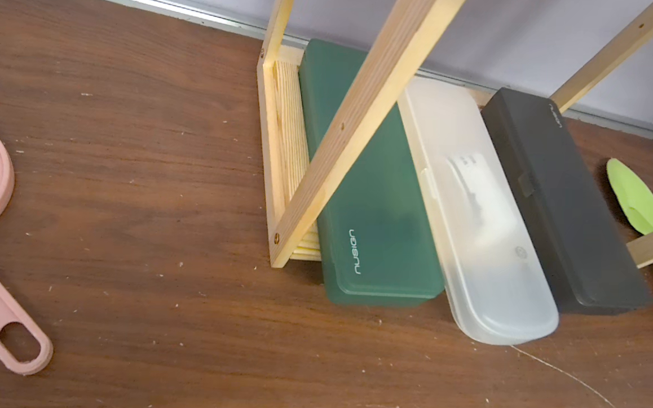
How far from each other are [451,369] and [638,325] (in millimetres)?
220

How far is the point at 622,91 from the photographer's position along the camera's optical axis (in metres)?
0.563

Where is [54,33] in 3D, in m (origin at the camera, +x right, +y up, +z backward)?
(-0.213, 0.124, -0.283)

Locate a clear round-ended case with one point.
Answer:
[492, 243]

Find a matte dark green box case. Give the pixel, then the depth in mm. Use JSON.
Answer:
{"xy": [373, 209], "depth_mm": 249}

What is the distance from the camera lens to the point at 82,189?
9.01 inches

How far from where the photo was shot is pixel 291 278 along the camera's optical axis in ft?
0.845

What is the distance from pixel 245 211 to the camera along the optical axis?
0.887 ft

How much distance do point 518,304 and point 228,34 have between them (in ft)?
1.035

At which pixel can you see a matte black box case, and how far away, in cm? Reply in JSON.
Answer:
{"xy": [568, 209], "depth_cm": 33.3}

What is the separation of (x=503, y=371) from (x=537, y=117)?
22.0 cm

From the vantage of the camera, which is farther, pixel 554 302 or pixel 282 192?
pixel 554 302

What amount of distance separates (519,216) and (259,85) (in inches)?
9.13

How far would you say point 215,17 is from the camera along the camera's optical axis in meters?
0.372

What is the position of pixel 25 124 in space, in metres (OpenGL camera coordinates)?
(-0.202, 0.050, -0.235)

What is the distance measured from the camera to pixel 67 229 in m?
0.212

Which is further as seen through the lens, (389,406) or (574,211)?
(574,211)

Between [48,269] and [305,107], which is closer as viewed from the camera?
[48,269]

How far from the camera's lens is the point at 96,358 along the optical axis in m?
0.184

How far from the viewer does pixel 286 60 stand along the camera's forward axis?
1.071 ft
